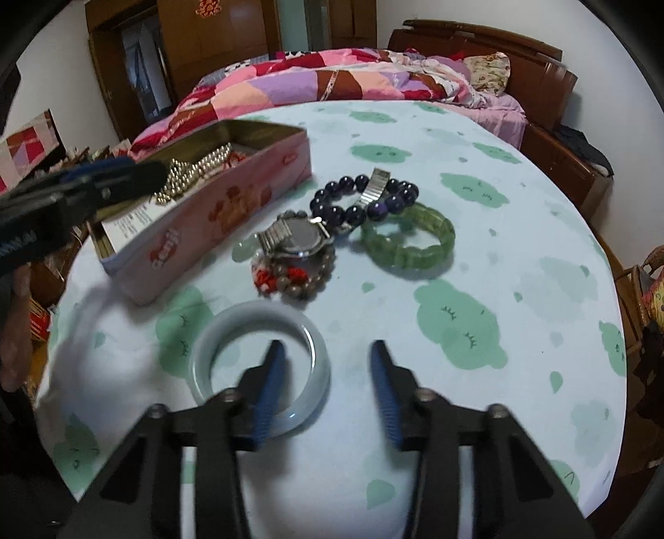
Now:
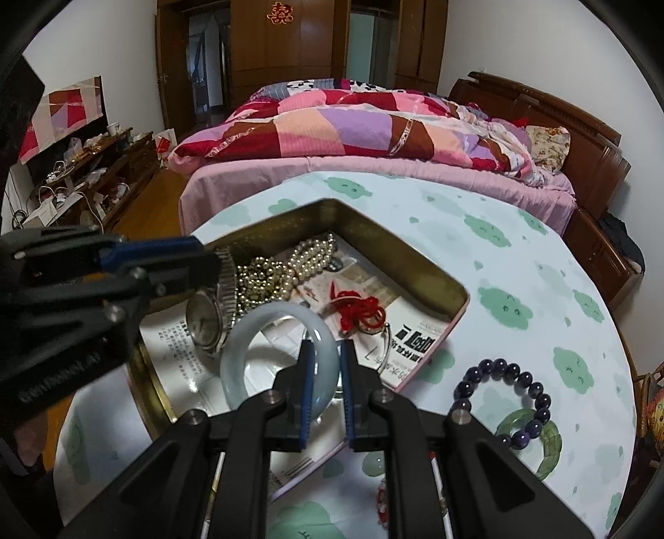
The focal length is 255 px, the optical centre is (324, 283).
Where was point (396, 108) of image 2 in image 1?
[324, 64]
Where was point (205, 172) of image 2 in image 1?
hidden
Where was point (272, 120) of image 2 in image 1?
[209, 101]
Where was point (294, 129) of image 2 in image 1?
[228, 103]
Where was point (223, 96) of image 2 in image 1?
[170, 98]
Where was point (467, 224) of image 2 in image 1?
[351, 116]
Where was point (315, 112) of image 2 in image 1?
[245, 85]
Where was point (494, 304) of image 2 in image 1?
[366, 153]
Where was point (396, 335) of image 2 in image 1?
hidden
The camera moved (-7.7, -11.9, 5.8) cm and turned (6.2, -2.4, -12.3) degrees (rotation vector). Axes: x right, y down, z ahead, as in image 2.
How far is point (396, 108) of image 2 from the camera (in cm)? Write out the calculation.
Same point in image 1: (324, 64)
Lens distortion: too large to triangulate
Estimated depth ≈ 90.4 cm
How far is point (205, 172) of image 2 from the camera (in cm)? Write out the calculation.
Same point in image 1: hidden, so can't triangulate
Estimated depth ≈ 68.7 cm
